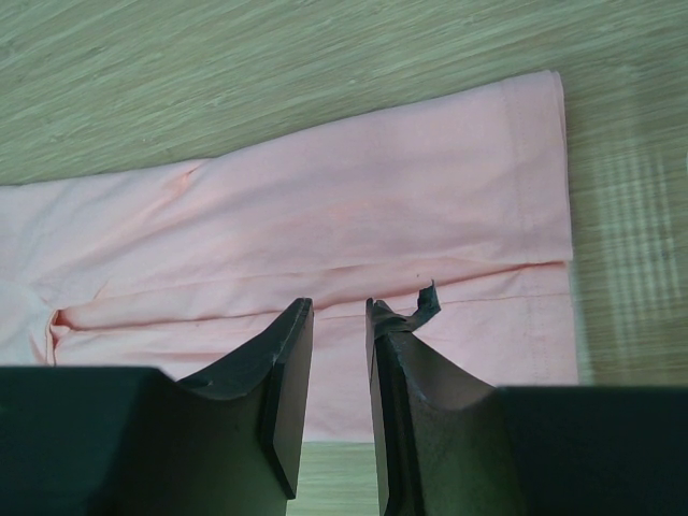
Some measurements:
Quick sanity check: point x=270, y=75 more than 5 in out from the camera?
Yes.
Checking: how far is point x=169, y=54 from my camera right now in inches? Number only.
12.1
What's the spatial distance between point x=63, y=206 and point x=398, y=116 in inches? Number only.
11.6
